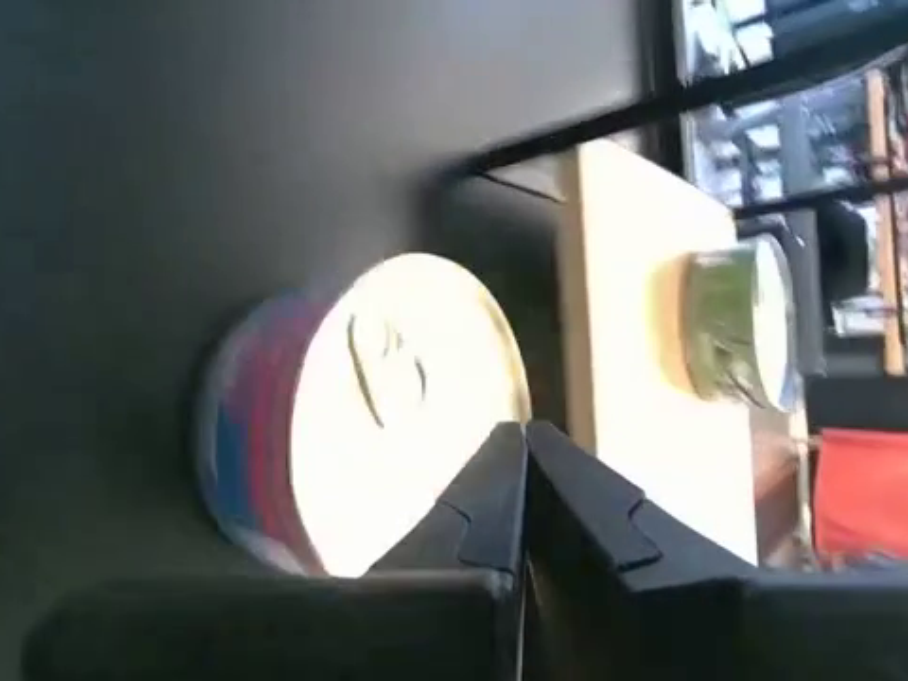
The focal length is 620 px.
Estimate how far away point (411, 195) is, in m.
0.219
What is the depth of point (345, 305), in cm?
13.0
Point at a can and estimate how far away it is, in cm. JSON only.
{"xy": [366, 381], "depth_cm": 13.3}
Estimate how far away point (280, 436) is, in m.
0.121
